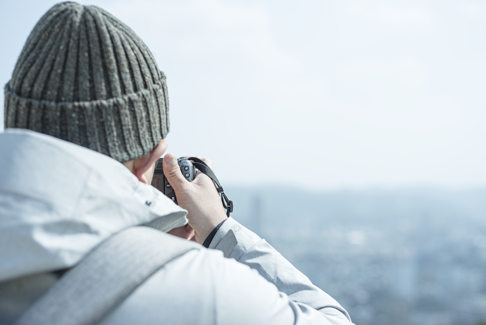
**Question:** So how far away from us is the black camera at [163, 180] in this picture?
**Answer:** 92.8 cm

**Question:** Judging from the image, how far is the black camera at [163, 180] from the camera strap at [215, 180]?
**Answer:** 8.7 cm

